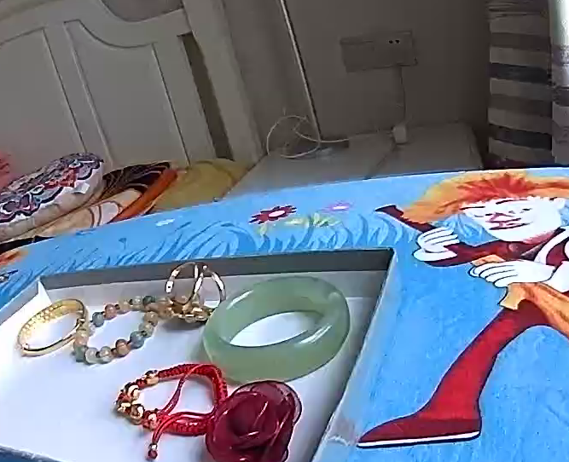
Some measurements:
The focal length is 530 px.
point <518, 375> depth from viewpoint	215mm
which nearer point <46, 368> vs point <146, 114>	point <46, 368>
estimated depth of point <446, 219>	383mm
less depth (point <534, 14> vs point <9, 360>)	point <9, 360>
